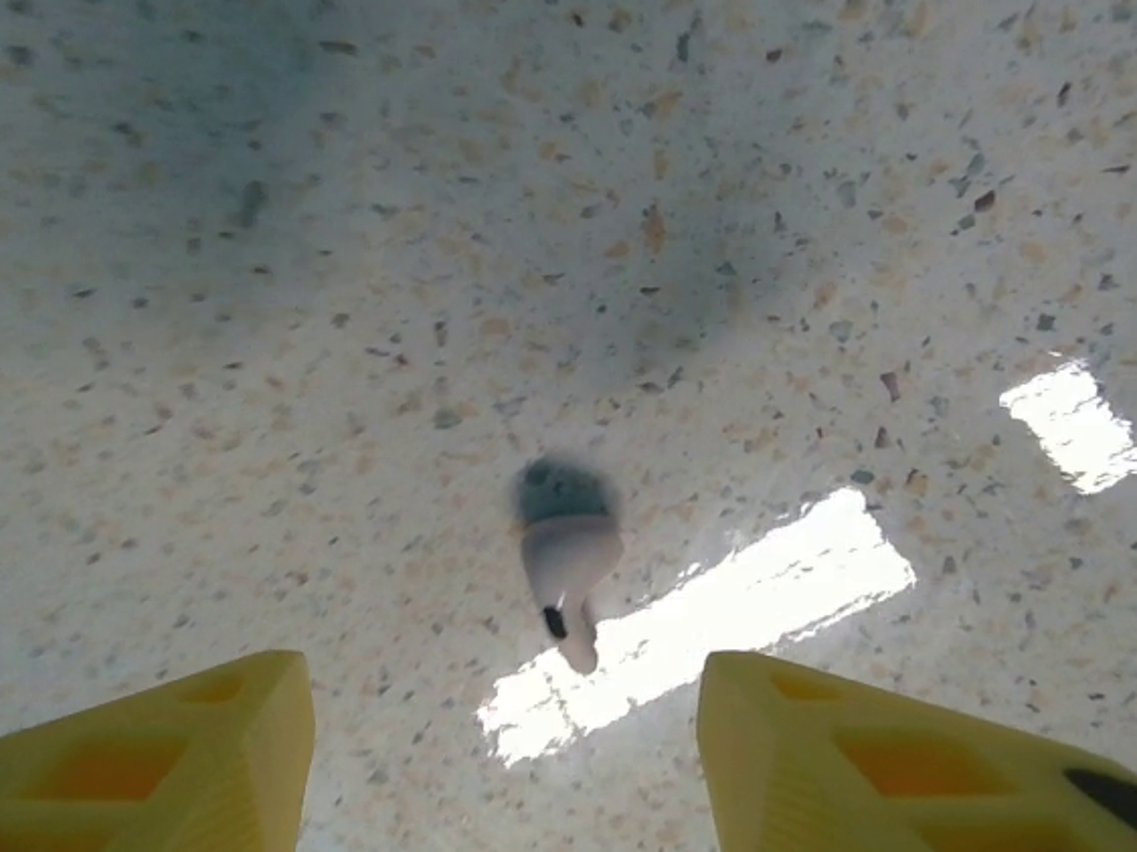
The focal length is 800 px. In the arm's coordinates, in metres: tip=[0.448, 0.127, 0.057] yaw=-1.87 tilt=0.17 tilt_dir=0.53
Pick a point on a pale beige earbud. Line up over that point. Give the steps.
Pale beige earbud: pixel (565, 553)
Where the gripper would land: (528, 547)
Error right in the image ~ 0.006 m
Error up in the image ~ 0.001 m
Image right, in the arm's axes = (cos(yaw), sin(yaw)) = (cos(-1.87), sin(-1.87)) = (-0.295, -0.956)
Image up, in the arm's axes = (-sin(yaw), cos(yaw)) = (0.956, -0.295)
Move = error right * image right + error up * image up = 0.006 * (-0.295, -0.956) + 0.001 * (0.956, -0.295) = (-0.001, -0.006) m
Target = tip + move = (0.448, 0.127) + (-0.001, -0.006) = (0.447, 0.121) m
Length of the move = sqrt((-0.001)**2 + (-0.006)**2) = 0.006 m
Lined up already (within 0.02 m)? 0.006 < 0.02, so yes
